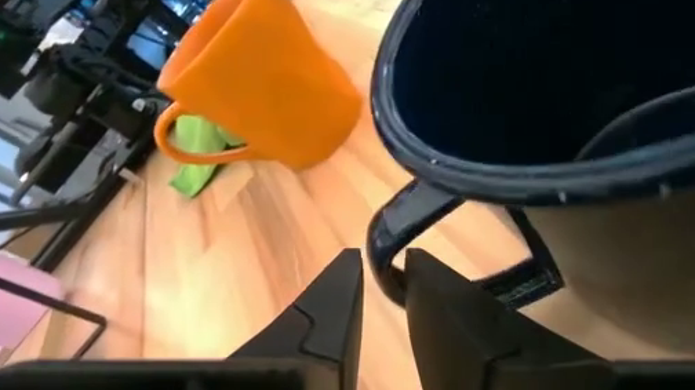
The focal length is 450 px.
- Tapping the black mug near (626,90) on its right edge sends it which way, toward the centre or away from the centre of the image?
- Toward the centre
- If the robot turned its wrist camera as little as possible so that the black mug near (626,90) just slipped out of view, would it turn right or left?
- Left
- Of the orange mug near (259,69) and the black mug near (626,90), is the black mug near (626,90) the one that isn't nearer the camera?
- No
